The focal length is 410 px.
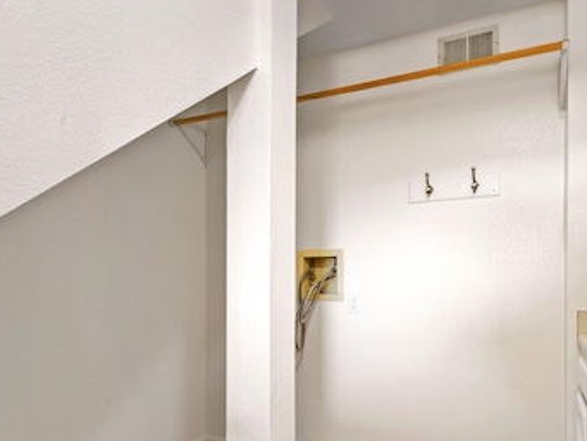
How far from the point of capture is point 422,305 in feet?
6.88

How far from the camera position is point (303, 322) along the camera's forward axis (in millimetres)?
2430

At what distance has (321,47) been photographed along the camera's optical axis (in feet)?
8.36

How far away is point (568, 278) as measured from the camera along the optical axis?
1662 mm

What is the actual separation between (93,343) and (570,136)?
8.21 ft

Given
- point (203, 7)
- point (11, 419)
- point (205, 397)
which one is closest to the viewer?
point (203, 7)

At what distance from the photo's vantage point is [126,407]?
89.8 inches

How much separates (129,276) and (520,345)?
2129 millimetres

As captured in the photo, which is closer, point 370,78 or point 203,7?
point 203,7

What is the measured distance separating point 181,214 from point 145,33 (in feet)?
5.64

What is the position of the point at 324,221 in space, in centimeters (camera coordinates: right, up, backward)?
(20, -2, -247)

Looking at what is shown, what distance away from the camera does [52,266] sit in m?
2.06

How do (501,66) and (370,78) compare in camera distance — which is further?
(370,78)

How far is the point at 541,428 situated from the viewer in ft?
5.65

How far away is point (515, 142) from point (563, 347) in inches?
39.5

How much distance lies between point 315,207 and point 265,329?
1.28 m

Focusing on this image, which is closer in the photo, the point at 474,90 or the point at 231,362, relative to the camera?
the point at 231,362

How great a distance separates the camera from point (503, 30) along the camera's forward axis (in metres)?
2.09

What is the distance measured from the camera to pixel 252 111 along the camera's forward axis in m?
1.45

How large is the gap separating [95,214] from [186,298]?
2.58 feet

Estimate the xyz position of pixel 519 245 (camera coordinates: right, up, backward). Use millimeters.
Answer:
(1103, -127, -1877)

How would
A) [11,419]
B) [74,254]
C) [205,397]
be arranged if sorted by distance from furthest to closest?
[205,397] > [74,254] > [11,419]

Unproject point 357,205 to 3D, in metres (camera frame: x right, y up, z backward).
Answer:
(0.38, 0.07, -2.36)
